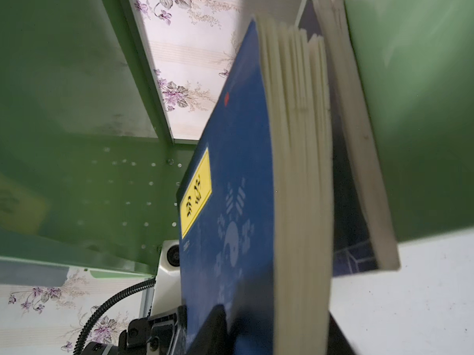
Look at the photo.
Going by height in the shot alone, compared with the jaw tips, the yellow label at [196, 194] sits higher.
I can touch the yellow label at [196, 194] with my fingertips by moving 3.8 centimetres to the left, 1.1 centimetres up and 6.1 centimetres forward.
